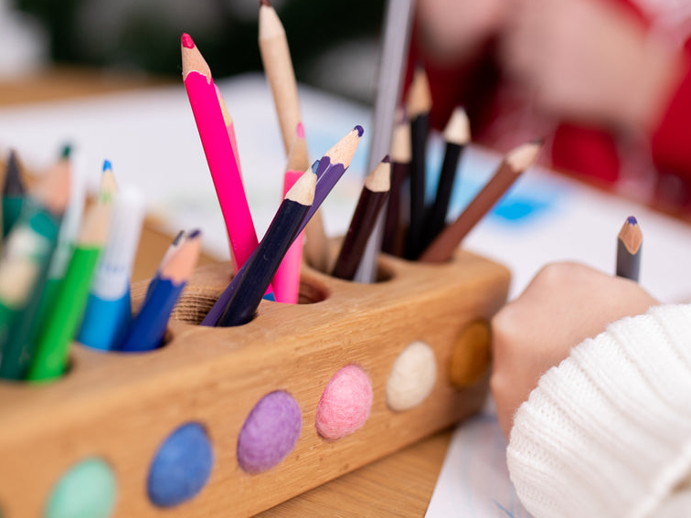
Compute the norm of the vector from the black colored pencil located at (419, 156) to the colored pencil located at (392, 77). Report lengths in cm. About 2.9 cm.
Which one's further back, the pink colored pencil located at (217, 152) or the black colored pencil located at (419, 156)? The black colored pencil.
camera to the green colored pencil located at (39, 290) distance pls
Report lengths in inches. About 10.4 in.
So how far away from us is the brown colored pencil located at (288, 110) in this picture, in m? About 0.348 m.
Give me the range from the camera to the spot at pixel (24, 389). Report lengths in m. About 0.268 m.
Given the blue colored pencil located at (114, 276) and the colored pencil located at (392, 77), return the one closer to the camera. The blue colored pencil.
